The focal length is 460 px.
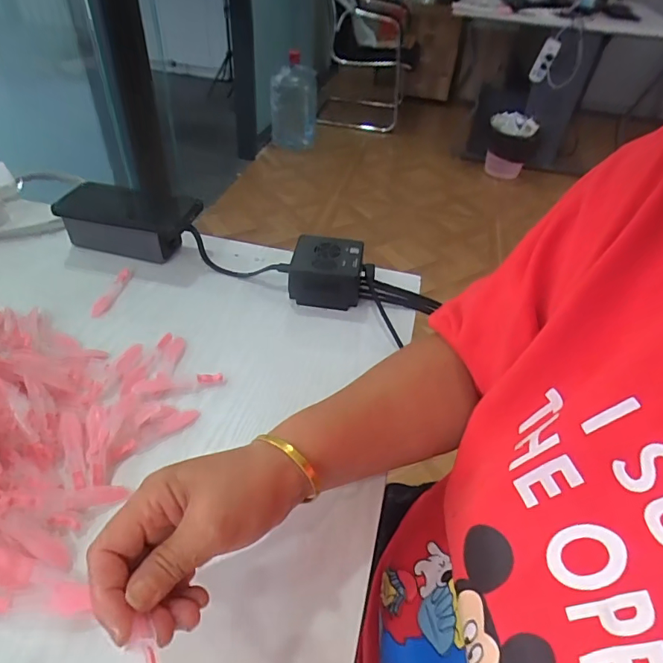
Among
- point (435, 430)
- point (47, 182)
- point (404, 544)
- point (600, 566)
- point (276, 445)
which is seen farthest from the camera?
point (47, 182)

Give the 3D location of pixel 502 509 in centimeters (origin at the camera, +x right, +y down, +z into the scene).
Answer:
(9.1, 9.4, 24.5)

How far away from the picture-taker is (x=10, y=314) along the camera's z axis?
0.468 metres

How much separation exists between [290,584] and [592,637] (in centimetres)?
18.2

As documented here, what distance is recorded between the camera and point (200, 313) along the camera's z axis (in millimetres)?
504

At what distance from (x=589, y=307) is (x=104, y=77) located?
124.4cm

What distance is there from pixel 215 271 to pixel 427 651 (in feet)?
1.390

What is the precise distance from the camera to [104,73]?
3.555 ft

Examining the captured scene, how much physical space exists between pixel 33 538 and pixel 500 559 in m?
0.292

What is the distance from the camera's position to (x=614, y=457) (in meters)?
0.202

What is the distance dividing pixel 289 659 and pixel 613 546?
7.63 inches

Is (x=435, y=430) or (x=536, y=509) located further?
(x=435, y=430)

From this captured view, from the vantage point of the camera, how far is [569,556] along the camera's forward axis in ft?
0.696

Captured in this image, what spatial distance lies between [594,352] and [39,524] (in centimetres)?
35.6

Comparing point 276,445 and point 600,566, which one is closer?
point 600,566

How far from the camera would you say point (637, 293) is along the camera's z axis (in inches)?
7.98

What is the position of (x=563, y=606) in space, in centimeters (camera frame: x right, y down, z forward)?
(10.4, 12.3, 20.6)

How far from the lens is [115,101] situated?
1156 millimetres

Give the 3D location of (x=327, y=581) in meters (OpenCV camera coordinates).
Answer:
(-0.003, 0.167, 0.309)

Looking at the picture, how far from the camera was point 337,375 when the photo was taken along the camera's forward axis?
0.448 metres

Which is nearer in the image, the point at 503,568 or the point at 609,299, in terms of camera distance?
the point at 609,299

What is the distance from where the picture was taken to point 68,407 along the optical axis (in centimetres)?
38.2

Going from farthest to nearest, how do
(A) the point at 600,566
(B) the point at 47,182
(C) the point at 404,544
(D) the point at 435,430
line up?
(B) the point at 47,182 > (C) the point at 404,544 > (D) the point at 435,430 > (A) the point at 600,566
